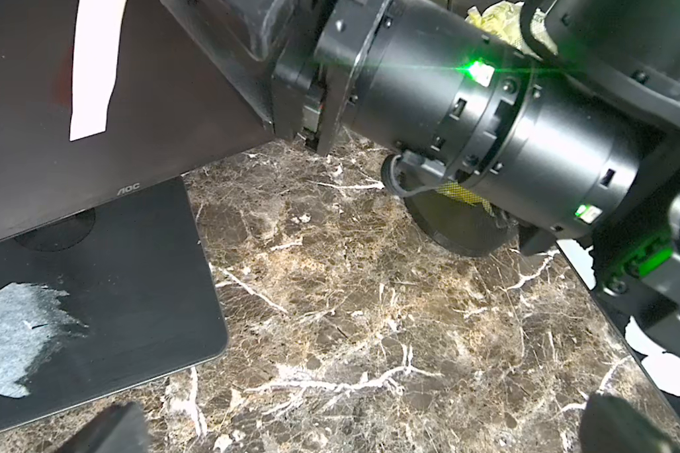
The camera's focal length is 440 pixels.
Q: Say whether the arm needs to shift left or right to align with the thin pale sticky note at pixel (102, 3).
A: left
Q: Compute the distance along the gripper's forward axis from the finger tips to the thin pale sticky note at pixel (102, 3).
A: approximately 5.7in
